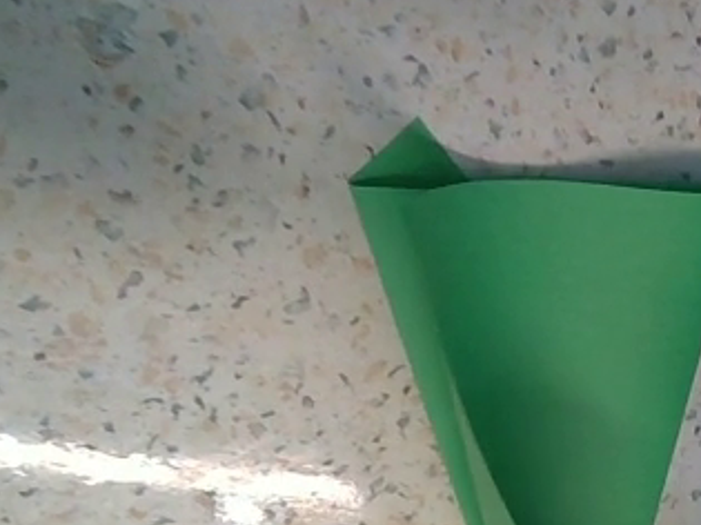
the plane at (557, 332) depth estimate (m): 0.171
the surface at (679, 101) depth (m): 0.163
distance camera to the surface at (535, 185) (m): 0.158
measured depth of the surface at (310, 339) (m): 0.154
estimated depth of the surface at (659, 308) (m): 0.178
closest to lens, the surface at (107, 101) or the surface at (510, 212): surface at (107, 101)
